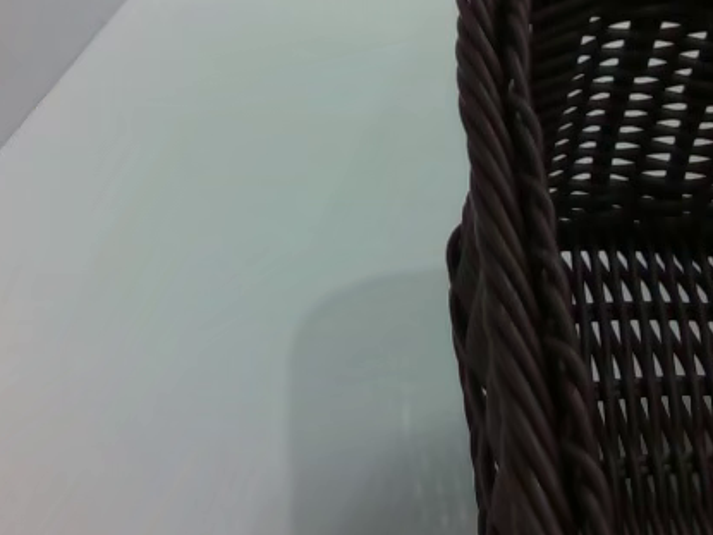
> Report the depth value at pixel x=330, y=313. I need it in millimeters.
400 millimeters
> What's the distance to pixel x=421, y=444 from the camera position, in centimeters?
35.7 centimeters
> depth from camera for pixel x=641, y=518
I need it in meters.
0.316 meters
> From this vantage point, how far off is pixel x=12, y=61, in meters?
0.480 meters
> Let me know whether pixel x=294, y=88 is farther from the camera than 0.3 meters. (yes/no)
yes
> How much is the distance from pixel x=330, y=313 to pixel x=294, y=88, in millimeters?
148 millimeters
